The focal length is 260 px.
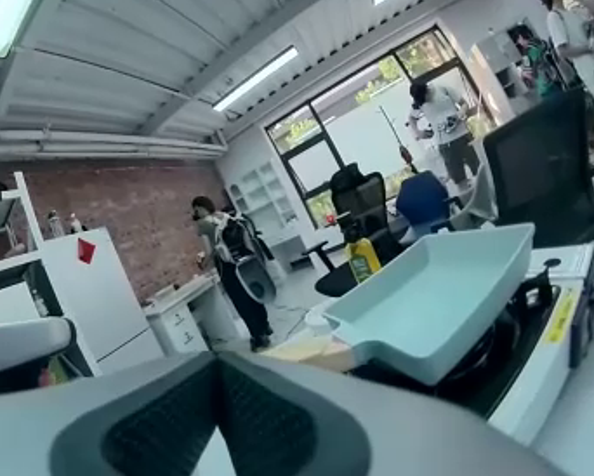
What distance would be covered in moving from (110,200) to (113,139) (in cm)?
67.4

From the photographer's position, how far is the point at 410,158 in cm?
354.0

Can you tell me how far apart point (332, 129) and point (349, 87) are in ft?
2.399

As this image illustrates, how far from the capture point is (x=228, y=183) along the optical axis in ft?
14.587

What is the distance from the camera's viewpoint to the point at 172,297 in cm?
217.8

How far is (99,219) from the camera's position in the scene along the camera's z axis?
6.938 ft

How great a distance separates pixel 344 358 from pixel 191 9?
8.657ft

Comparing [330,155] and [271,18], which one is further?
[330,155]

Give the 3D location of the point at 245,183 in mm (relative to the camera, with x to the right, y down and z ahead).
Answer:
(-835, -922, 4310)

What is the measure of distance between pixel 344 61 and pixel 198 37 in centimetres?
259.1

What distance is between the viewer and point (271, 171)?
165.29 inches

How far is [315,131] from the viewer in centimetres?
431.2

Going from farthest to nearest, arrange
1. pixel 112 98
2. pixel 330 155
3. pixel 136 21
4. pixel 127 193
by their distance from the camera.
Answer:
pixel 330 155, pixel 127 193, pixel 112 98, pixel 136 21

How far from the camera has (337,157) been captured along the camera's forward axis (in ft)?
14.214

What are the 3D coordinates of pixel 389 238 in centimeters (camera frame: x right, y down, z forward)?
(60.4, 0.8, 175.8)

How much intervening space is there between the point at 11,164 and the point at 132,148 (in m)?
1.408

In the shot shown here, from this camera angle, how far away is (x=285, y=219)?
13.941ft

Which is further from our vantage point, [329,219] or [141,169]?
[329,219]

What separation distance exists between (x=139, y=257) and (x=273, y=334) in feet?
5.201

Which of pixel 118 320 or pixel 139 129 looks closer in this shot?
pixel 118 320

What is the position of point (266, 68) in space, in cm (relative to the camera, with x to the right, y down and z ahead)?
(-24.9, -188.8, 263.3)

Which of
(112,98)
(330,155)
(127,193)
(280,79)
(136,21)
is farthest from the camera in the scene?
(330,155)

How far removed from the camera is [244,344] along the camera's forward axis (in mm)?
2407
